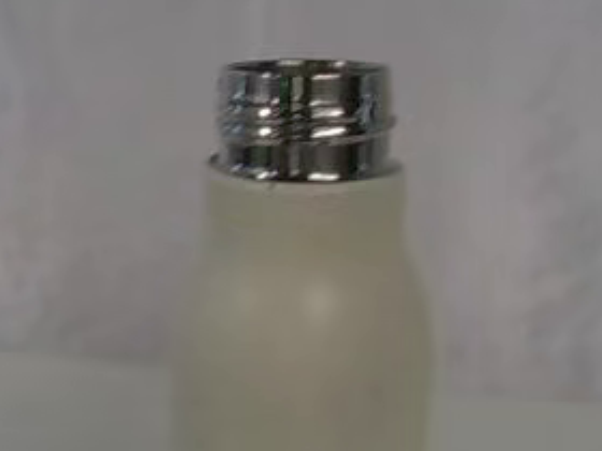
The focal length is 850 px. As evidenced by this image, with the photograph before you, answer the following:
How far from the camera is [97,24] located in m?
0.583

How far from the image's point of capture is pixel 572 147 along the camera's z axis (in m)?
0.550

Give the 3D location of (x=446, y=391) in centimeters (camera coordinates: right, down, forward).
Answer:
(10.4, 12.0, 60.4)

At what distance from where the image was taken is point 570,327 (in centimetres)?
58.0

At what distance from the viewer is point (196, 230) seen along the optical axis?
607mm

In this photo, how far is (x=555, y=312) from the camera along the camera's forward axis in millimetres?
579

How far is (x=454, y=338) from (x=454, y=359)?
1.6 centimetres

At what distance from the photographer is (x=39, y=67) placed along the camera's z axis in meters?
0.598

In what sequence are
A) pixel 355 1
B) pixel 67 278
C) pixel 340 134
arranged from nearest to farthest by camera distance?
pixel 340 134 < pixel 355 1 < pixel 67 278

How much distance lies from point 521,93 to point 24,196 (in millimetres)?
356

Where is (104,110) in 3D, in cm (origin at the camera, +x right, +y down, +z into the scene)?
(-13.7, -7.9, 59.7)

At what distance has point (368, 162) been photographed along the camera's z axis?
19.0cm

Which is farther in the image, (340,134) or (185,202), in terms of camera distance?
(185,202)

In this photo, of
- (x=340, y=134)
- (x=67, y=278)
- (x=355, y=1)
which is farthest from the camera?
(x=67, y=278)

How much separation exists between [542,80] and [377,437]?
0.399 meters

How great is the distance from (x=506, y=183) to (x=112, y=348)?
0.316m

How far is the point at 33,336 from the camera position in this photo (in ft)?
2.157

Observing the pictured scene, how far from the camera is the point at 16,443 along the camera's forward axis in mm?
480

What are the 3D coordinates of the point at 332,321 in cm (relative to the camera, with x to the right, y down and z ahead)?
(0.7, 2.1, 18.6)

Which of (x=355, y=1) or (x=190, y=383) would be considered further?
(x=355, y=1)

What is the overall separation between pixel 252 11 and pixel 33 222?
8.91 inches

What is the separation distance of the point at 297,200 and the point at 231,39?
0.402m
